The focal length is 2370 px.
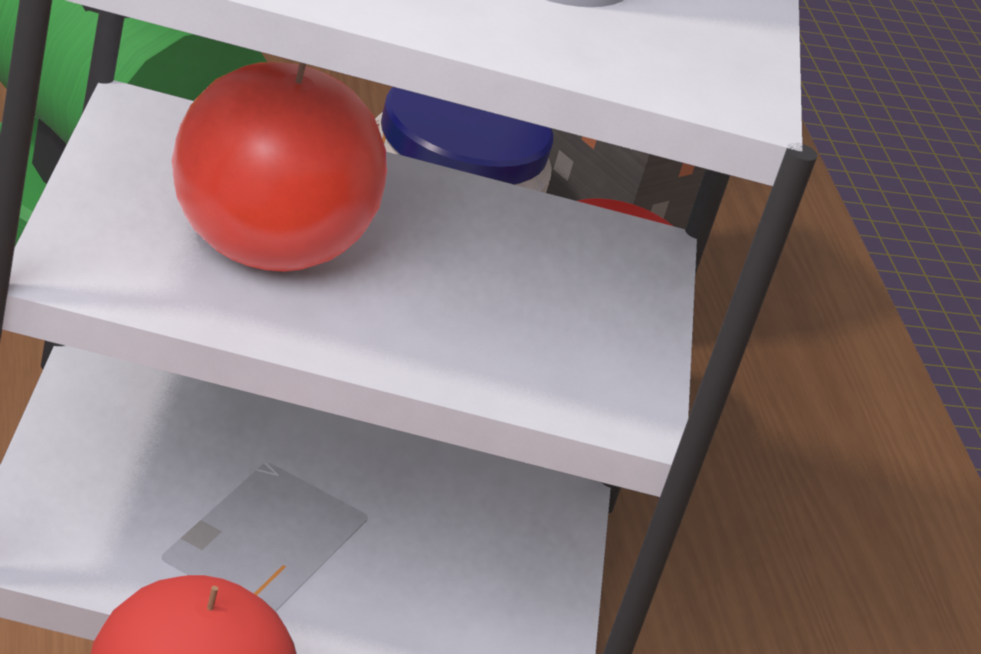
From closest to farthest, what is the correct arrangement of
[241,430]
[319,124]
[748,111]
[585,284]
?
[748,111] → [319,124] → [585,284] → [241,430]

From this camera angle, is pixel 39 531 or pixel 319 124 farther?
pixel 39 531

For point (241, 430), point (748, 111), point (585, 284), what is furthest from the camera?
point (241, 430)

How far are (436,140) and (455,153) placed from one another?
0.012m

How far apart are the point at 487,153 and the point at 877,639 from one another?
28.6 cm

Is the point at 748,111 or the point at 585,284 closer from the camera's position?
the point at 748,111

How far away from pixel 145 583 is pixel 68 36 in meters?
0.279

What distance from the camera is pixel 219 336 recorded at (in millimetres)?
879

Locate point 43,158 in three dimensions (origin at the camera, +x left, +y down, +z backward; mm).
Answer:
(217, -82, -1150)

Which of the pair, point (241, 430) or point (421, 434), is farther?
point (241, 430)

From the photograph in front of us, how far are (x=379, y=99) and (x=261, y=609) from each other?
53.2cm

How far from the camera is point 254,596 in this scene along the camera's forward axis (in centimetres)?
90.0

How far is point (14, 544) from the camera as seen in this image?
3.180 ft

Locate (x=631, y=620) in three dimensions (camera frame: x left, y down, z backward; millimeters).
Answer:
(-54, 114, -917)

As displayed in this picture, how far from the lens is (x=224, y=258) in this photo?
92.1 cm

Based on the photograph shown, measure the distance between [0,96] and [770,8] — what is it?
1.745ft

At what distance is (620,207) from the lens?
1.117m

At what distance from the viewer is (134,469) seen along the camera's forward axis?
40.38 inches

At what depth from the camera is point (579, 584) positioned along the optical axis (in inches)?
40.71

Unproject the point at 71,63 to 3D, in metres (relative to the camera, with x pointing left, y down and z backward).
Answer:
(0.193, -0.122, -1.097)

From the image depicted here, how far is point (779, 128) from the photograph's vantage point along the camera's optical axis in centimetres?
81.3

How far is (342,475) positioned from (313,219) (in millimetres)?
204

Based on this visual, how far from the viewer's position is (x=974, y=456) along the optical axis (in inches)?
96.95
